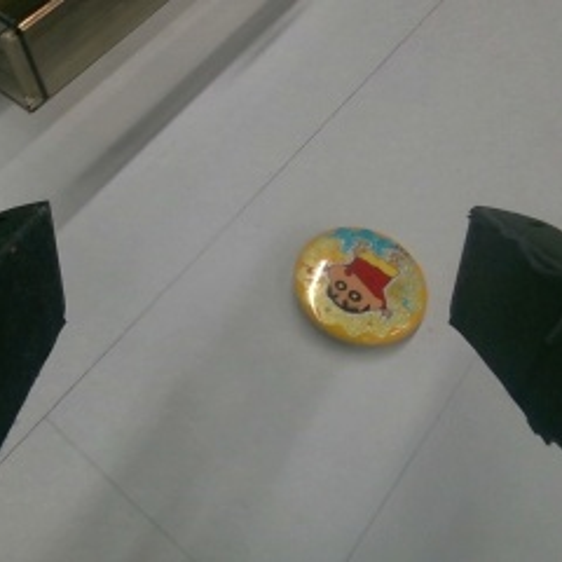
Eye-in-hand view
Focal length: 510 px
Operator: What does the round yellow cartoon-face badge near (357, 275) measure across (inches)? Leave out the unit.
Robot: 1.7
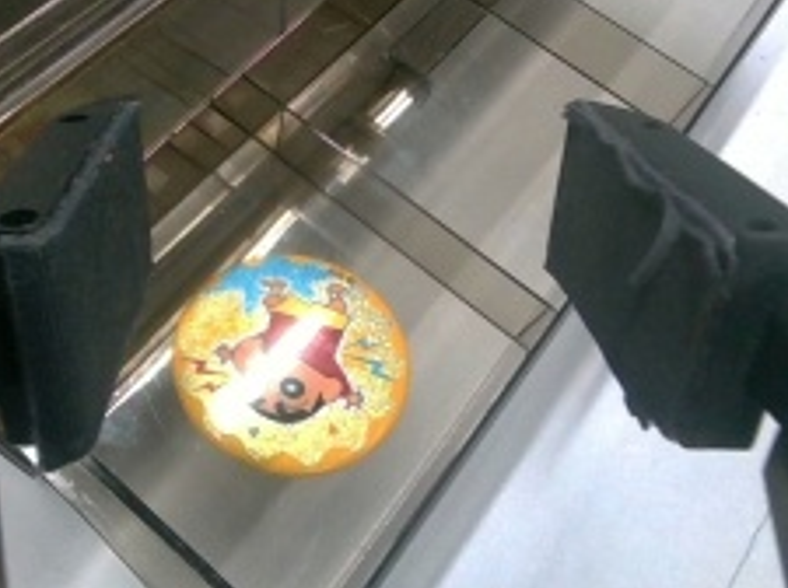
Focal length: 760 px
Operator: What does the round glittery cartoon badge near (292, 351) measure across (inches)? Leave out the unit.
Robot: 1.6
